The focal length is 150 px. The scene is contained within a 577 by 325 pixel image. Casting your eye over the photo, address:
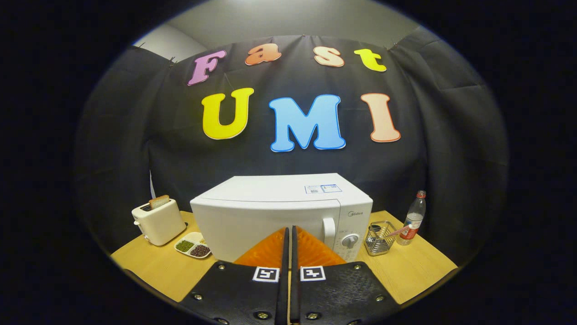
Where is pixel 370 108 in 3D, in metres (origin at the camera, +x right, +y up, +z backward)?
(0.377, 0.294, -0.583)

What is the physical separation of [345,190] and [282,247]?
0.775 ft

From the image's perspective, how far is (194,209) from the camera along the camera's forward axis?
25.8cm

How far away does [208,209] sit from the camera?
0.253 meters

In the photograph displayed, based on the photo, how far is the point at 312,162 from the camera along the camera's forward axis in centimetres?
65.5

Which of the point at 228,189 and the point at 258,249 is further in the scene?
the point at 228,189

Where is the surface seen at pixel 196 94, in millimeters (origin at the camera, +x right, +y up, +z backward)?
(-548, 466, -674)

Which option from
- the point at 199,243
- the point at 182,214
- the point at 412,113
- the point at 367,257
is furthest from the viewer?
the point at 182,214

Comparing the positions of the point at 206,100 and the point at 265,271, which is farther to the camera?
the point at 206,100

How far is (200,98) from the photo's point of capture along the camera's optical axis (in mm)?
676

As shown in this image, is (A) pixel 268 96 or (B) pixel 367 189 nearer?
(B) pixel 367 189

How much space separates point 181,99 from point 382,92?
44.90 inches

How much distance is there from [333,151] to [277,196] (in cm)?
42.6

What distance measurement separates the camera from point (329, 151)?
639 mm

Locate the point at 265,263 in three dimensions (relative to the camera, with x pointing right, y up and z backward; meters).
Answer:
(-0.016, -0.077, -0.077)

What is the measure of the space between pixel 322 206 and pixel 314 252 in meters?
0.160

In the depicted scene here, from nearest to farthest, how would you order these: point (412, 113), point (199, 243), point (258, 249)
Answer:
1. point (258, 249)
2. point (199, 243)
3. point (412, 113)

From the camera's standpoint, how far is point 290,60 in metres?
0.643

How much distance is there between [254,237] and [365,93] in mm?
790

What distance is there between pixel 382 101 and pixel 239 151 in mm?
761

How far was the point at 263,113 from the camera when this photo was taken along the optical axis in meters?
0.672

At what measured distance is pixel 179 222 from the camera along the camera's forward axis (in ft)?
1.499

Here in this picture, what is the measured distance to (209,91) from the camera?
0.678 metres
